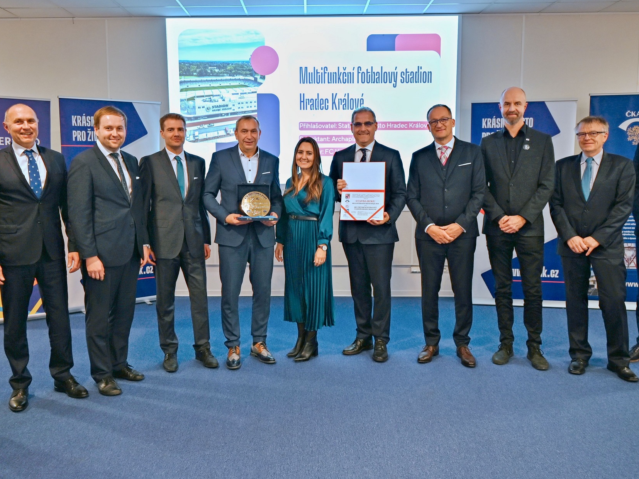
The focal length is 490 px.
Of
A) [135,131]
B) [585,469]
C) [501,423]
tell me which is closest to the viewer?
[585,469]

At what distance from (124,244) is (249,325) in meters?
1.97

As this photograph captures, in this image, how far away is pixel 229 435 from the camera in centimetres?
255

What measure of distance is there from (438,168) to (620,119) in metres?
3.12

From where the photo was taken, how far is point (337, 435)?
101 inches

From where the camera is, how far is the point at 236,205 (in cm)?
349

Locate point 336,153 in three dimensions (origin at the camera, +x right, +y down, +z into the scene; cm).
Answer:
(13, -68, 388)

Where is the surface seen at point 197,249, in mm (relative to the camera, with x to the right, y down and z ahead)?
(-881, 72, 3481)

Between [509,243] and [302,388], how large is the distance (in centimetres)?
182

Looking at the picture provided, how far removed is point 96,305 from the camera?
302 cm

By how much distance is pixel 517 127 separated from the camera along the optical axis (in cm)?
362

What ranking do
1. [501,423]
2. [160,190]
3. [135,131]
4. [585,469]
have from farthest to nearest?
[135,131] → [160,190] → [501,423] → [585,469]

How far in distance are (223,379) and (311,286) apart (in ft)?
2.94

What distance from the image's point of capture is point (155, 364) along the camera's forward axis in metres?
3.62

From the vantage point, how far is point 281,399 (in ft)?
9.89

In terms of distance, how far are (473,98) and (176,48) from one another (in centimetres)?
353

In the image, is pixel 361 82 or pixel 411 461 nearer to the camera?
pixel 411 461

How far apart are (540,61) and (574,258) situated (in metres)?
3.24

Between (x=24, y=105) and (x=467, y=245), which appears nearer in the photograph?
(x=24, y=105)

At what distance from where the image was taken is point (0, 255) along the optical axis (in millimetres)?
2685

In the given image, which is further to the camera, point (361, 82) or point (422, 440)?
point (361, 82)

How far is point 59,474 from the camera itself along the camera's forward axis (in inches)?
85.1

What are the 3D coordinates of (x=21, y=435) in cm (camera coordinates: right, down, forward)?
(-159, 105, 252)
